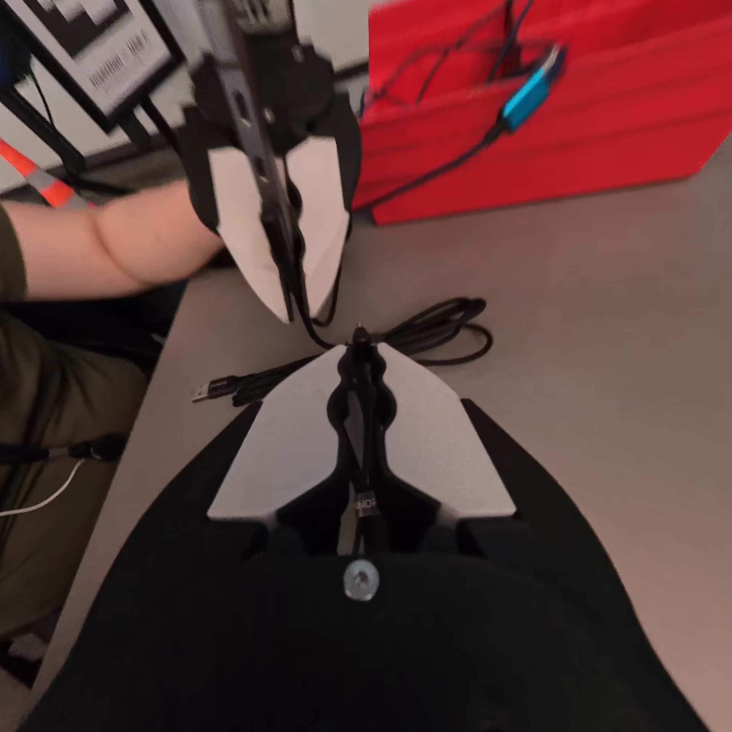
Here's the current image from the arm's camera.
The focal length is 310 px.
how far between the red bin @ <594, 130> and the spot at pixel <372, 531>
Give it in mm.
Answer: Approximately 314 mm
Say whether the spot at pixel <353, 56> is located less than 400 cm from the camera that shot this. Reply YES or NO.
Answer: YES
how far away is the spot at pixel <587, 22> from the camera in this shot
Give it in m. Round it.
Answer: Approximately 0.30 m
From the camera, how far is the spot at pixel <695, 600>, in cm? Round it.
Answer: Approximately 15 cm
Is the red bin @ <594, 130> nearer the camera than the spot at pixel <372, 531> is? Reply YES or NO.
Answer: NO
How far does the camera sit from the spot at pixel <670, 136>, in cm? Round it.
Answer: Approximately 22 cm
